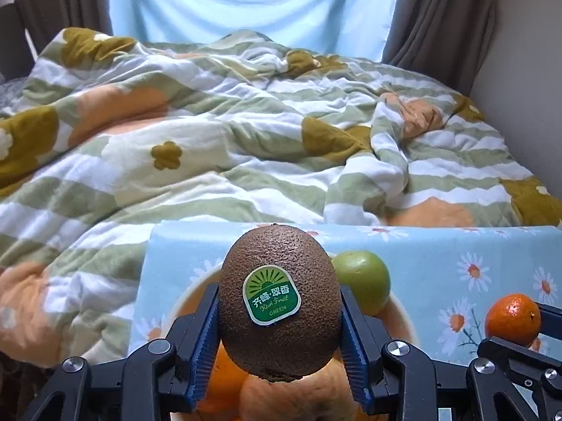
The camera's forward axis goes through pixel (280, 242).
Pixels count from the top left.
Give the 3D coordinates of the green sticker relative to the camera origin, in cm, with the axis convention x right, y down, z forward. [-0.2, 2.7, 9.6]
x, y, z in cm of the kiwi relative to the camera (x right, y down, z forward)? [-0.1, 4.2, 9.2]
